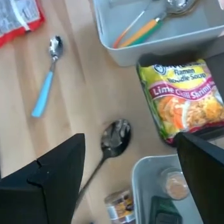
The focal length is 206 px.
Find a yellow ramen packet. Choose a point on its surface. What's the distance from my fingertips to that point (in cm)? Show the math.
Where the fingertips would meet: at (135, 143), depth ~ 10.9 cm
Yellow ramen packet: at (187, 98), depth ~ 27.2 cm
Ahead = object depth - fingertip depth = 27.2 - 10.9 = 16.3 cm
Right of the fingertips ~ 8.5 cm
Down from the fingertips ~ -3.2 cm
Distance = sqrt(ahead**2 + right**2 + down**2) = sqrt(16.3**2 + 8.5**2 + (-3.2)**2) = 18.7 cm
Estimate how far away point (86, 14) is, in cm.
39.7
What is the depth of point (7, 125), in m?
0.37
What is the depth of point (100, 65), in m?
0.37
